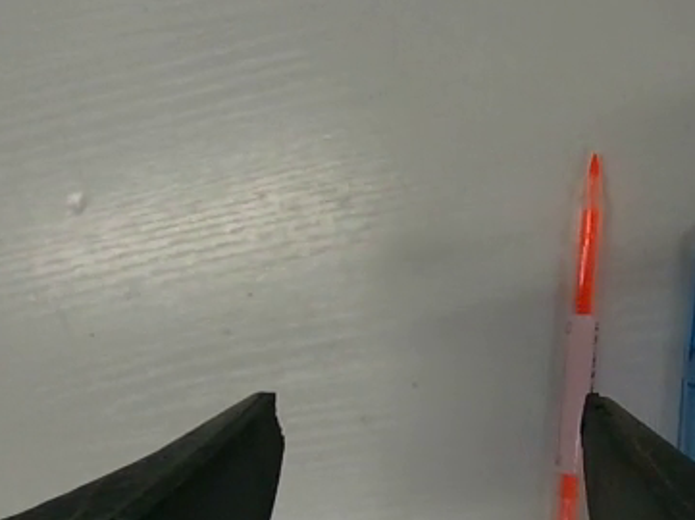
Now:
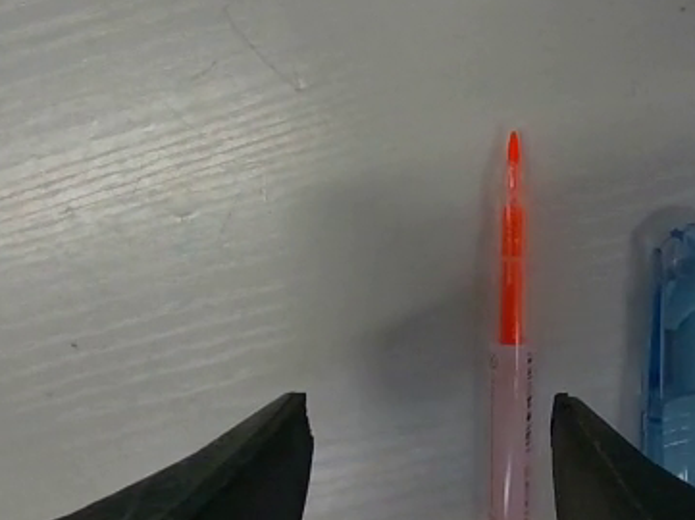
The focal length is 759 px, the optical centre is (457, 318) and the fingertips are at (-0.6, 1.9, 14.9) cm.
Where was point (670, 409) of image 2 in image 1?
out of view
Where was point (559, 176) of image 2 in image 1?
[627, 189]
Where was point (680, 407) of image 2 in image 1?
out of view
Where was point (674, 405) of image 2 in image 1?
out of view
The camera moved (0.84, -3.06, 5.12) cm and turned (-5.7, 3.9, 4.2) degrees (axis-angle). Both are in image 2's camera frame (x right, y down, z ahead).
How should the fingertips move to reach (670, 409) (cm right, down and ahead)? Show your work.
Same point in image 1: out of view, so can't triangulate
Depth by eye: about 16.9 cm
Right of the camera = (x - centre x) * depth / focal length = (670 - 457) * 16.9 / 759 = 4.7 cm
Down from the camera = (y - centre y) * depth / focal length = (409 - 318) * 16.9 / 759 = 2.0 cm
Offset = (right, down, depth) - fingertips = (4.7, 2.0, 16.9) - (-0.6, 1.9, 14.9) = (5.3, 0.1, 2.0) cm
Is that point where the fingertips would close? no
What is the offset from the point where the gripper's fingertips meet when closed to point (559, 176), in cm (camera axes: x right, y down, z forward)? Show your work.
Same point in image 1: (627, 189)
Lens distortion: small
Corrected for the turn = (627, 189) rotated by (5.7, -3.9, -4.2) degrees = (564, 101)
Shift in y = 101 - 176 = -75 px
Pixels from centre = 101 - 318 = -217 px
Depth = (focal length * move down - pixels from centre * move ahead) / shift = (759 * (-3.06) - (-217) * 5.12) / (-75) = (-2322.54 - (-1111.04)) / (-75) = -1211.5 / (-75) = 16.2 cm
Right of the camera = (x - centre x) * depth / focal length = (559 - 457) * 16.2 / 759 = 2.2 cm
Down from the camera = (y - centre y) * depth / focal length = (176 - 318) * 16.2 / 759 = -3.0 cm
Offset = (right, down, depth) - fingertips = (2.2, -3.0, 16.2) - (-0.6, 1.9, 14.9) = (2.8, -4.9, 1.3) cm
Is that point where the fingertips would close? no
